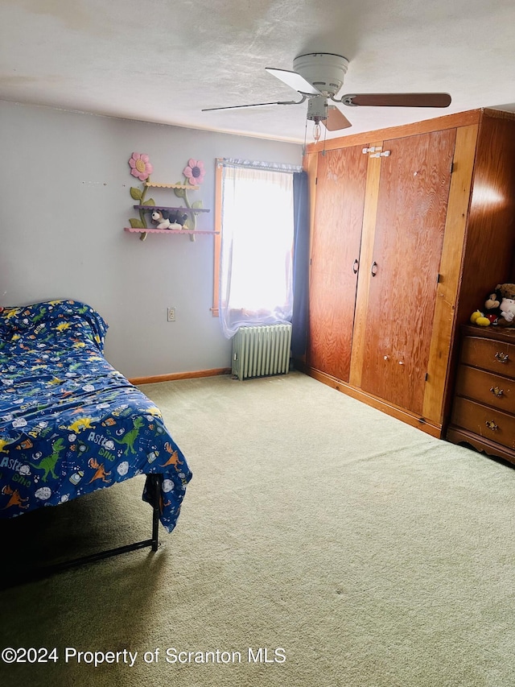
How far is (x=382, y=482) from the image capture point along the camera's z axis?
284cm

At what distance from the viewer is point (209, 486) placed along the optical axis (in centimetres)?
272

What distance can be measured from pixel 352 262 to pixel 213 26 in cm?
256

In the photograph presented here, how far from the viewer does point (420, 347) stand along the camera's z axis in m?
3.58

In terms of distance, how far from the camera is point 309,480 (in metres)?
2.84

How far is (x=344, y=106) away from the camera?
3.16m

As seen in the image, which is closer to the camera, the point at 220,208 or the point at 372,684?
the point at 372,684

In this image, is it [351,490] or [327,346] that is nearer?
[351,490]

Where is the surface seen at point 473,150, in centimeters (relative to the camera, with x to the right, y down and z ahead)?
(138, -124, 311)

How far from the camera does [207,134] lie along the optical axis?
13.8 feet

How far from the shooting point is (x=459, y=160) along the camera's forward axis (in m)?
3.20

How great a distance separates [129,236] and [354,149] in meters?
2.02

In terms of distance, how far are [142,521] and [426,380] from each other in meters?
2.23

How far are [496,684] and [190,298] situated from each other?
11.5 ft

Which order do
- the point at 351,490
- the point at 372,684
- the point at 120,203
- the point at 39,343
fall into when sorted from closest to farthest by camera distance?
the point at 372,684 → the point at 351,490 → the point at 39,343 → the point at 120,203

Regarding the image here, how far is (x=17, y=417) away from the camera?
1.95m

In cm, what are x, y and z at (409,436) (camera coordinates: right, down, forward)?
(110, 67, 352)

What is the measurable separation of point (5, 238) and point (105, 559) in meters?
2.55

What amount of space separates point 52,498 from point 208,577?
28.0 inches

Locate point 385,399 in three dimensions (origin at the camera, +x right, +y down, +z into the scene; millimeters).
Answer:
(1042, 457, 3939)

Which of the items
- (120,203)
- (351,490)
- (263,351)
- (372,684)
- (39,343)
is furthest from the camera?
(263,351)

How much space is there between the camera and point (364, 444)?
335 cm

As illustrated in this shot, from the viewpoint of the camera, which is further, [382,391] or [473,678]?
[382,391]
